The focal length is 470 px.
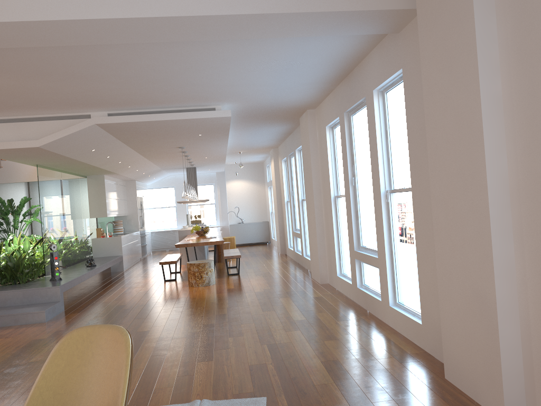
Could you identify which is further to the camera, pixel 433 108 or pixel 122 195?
pixel 122 195

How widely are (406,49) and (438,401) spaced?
8.58ft

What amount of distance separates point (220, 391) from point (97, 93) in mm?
3686

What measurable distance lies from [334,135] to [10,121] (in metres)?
4.39

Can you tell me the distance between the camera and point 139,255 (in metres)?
13.1

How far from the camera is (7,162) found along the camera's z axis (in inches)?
441

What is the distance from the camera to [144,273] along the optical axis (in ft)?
33.4

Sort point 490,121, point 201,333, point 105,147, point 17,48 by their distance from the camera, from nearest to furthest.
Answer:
point 490,121 → point 17,48 → point 201,333 → point 105,147

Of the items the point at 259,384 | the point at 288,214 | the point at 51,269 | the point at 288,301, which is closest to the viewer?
the point at 259,384

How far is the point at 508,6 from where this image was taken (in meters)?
2.46

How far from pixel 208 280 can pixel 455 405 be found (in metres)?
5.52

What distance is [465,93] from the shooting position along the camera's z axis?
2.71 meters

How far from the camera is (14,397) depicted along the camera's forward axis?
11.5ft

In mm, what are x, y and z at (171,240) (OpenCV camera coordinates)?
(-3373, 1275, 16038)

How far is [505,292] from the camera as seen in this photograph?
2563 mm

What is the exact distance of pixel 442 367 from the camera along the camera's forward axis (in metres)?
3.45

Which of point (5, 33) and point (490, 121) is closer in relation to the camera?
point (490, 121)

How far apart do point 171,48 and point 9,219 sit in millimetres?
8398

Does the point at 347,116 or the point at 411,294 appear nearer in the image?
the point at 411,294

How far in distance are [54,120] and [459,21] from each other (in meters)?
5.33

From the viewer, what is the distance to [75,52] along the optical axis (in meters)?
3.98

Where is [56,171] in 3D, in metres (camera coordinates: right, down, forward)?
(-4.04, -0.60, 8.84)

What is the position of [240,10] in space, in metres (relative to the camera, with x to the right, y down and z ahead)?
(-0.21, -1.34, 3.26)
